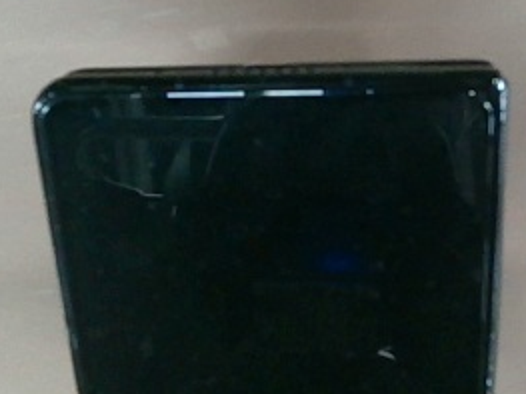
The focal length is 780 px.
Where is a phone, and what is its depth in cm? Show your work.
Location: (275, 235)
Edge pixels: (75, 358), (493, 358)
Size in pixels = 493 - 75 = 418 px
True size ≈ 7.0 cm
Distance = focal length × true size / size in pixels = 780 × 7.0 / 418 = 13.1 cm
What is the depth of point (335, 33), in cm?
19.3
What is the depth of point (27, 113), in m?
0.20
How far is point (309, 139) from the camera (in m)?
0.12
